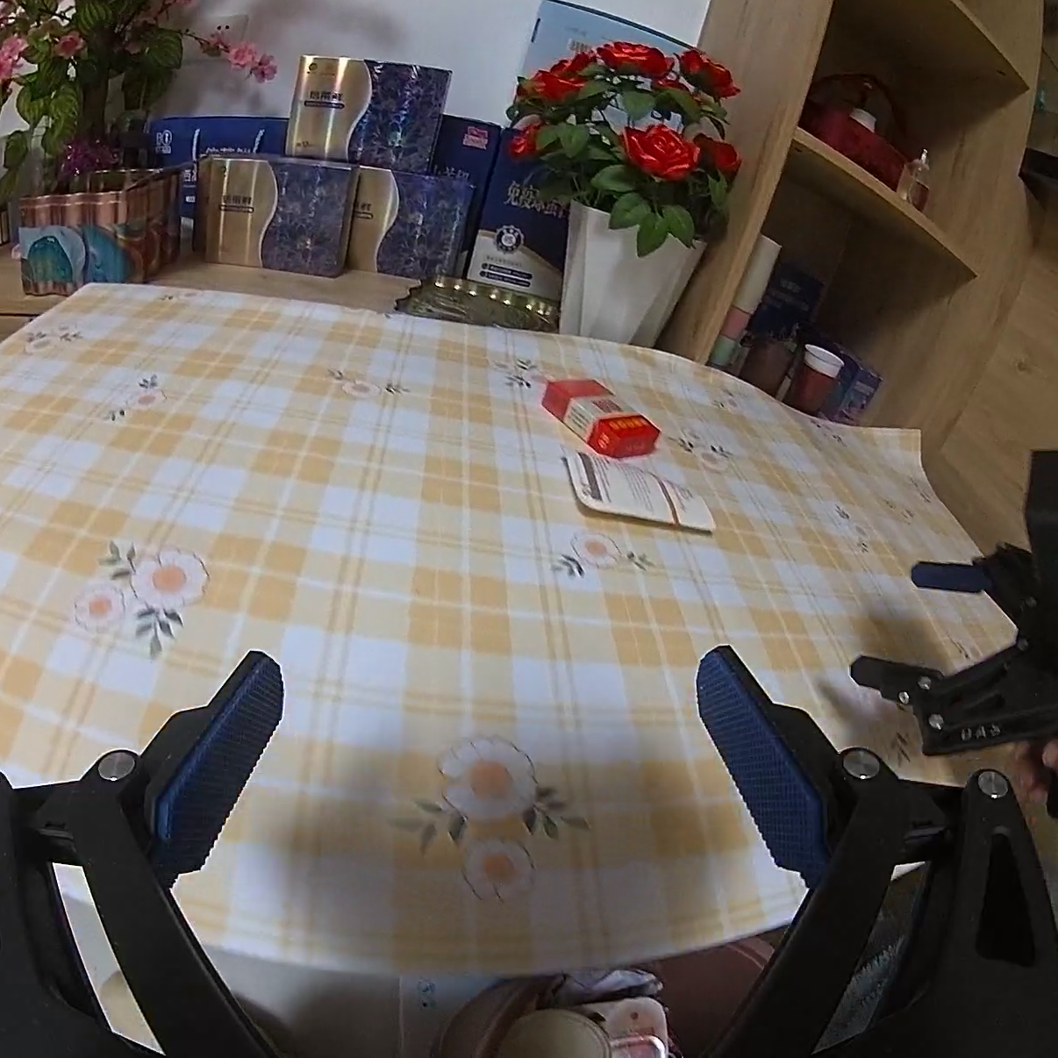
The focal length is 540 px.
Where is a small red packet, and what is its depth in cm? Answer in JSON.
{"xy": [613, 430], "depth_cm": 40.1}
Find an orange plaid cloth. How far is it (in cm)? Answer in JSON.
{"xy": [160, 485], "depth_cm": 27.0}
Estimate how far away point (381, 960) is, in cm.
12.8
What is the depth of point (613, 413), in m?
0.421
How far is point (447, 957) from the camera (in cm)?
13.3
